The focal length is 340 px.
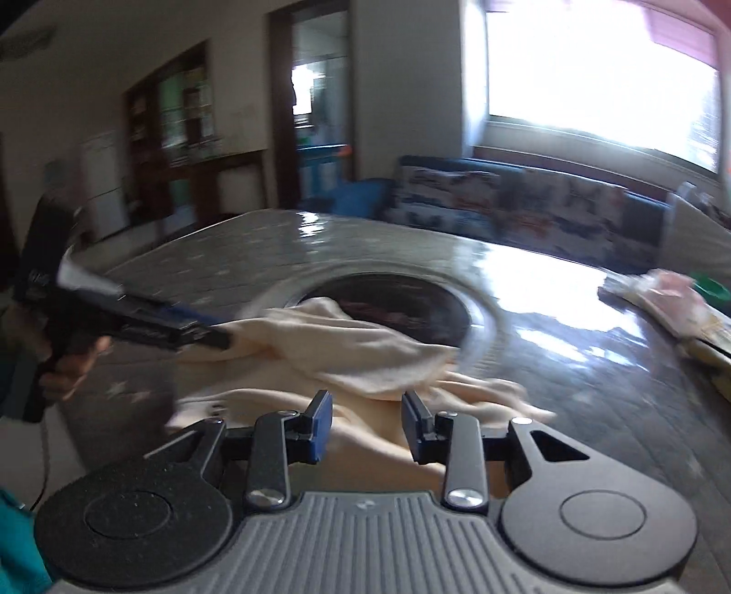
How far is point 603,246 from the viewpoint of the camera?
1439 mm

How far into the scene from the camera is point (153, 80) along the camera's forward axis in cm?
292.2

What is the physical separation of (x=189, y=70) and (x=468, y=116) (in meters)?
3.10

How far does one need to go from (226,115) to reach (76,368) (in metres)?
3.35

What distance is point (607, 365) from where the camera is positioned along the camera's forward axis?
0.991ft

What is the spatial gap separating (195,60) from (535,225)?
12.001 ft

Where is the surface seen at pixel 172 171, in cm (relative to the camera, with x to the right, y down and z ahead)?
(-160.0, -120.9, 229.8)

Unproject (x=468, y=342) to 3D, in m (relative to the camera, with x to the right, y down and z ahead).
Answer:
(0.110, 0.027, 0.352)

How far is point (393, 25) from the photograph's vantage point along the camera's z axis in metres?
1.63

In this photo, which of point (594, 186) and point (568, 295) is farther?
point (594, 186)

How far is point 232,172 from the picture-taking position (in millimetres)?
2952

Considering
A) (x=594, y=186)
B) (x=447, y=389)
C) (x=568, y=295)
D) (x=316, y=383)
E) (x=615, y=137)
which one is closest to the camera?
(x=447, y=389)

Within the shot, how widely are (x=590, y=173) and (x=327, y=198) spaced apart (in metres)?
1.76

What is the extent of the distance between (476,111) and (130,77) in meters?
4.50

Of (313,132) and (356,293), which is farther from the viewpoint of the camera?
(313,132)

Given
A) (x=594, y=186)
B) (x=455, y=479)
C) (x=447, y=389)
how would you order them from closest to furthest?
1. (x=455, y=479)
2. (x=447, y=389)
3. (x=594, y=186)

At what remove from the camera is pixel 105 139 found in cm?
302.0

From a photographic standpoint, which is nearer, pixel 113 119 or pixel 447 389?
pixel 447 389

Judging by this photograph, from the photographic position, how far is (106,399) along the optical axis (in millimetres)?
270

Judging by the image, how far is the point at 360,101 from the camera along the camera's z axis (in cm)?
204.1

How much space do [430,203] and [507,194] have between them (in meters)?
0.45

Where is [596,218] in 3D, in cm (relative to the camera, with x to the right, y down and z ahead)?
(121.4, -52.0, 142.9)

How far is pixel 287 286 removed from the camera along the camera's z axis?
477mm
